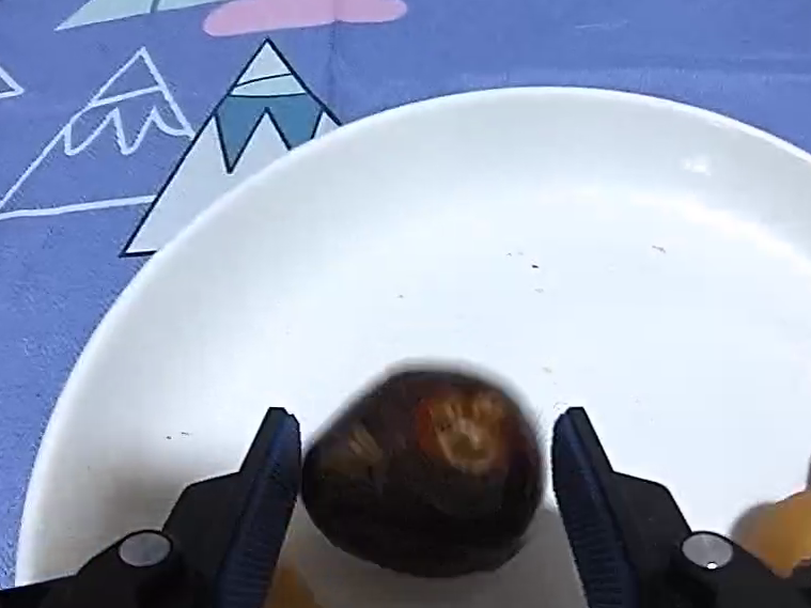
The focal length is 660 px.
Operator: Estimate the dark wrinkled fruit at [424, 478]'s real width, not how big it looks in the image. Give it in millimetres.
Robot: 45 millimetres, roughly.
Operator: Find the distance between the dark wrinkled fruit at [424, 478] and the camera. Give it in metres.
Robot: That's 0.121 metres.
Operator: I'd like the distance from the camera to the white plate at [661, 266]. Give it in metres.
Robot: The camera is 0.182 metres from the white plate at [661, 266].
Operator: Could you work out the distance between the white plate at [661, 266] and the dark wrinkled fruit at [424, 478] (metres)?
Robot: My estimate is 0.101 metres.
